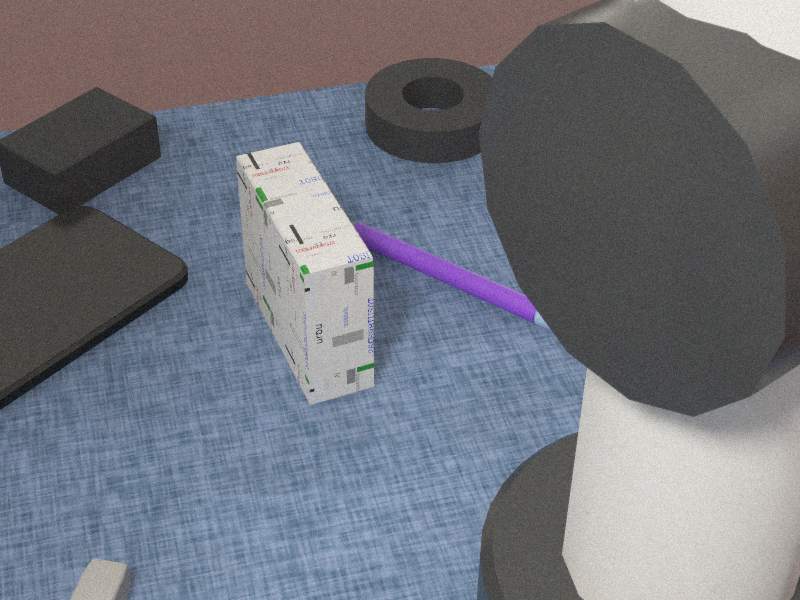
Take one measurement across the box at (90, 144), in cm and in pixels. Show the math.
Physical size ≈ 7.5 cm
Edge pixels: (12, 187), (148, 113)
Size in the image = √((148 − 12)² + (187 − 113)²) = 155 px
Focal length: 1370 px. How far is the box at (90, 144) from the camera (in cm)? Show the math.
Depth = focal length × physical size / size in the image = 1370 × 7.5 / 155 = 66.3 cm
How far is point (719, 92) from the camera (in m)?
0.286
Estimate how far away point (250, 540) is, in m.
0.505
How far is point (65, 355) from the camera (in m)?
0.569
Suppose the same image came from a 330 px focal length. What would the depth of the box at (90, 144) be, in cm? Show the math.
Depth = focal length × physical size / size in the image = 330 × 7.5 / 155 = 16.0 cm
